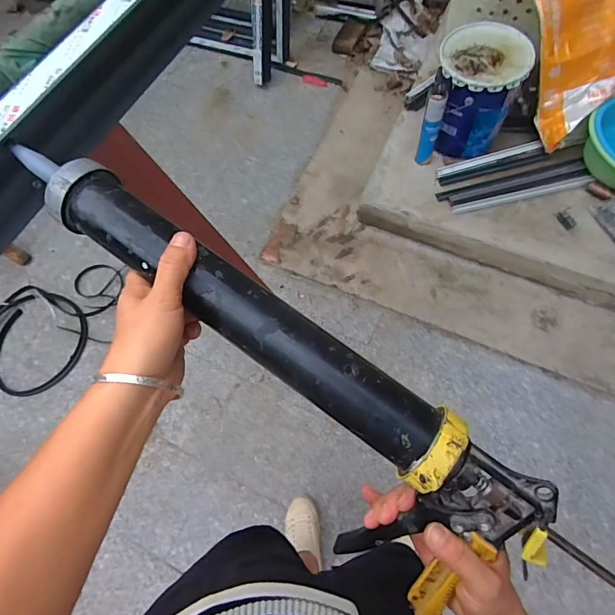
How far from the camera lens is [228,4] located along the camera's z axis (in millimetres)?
2268

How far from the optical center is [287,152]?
1857 mm

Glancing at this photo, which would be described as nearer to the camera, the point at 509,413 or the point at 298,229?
the point at 509,413

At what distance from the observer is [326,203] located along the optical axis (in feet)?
5.618

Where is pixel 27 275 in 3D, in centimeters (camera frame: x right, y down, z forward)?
(-116.2, -13.1, 168.5)

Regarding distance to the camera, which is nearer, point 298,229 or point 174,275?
point 174,275

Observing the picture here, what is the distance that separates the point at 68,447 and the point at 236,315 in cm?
13.8

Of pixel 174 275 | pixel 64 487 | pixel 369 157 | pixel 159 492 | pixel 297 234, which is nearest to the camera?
pixel 64 487

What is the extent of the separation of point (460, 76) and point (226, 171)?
1.029 meters

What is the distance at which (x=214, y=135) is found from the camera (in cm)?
193.4

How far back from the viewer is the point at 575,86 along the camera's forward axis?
150.3cm

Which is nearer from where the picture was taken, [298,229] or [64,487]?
[64,487]

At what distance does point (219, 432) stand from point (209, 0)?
118.6cm

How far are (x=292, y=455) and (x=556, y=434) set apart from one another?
2.845 ft

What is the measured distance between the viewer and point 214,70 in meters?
2.145

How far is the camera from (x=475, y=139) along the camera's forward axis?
1.541 meters

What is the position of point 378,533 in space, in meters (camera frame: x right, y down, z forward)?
(0.060, 0.192, 0.346)

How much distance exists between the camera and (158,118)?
6.968 feet

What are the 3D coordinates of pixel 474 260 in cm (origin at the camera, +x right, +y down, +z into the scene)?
(64.0, -18.0, 156.0)

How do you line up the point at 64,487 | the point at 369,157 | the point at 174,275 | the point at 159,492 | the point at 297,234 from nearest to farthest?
the point at 64,487, the point at 174,275, the point at 159,492, the point at 297,234, the point at 369,157

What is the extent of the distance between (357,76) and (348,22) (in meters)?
0.396

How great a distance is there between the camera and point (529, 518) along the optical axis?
11.54 inches

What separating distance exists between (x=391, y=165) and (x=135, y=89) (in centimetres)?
135.1
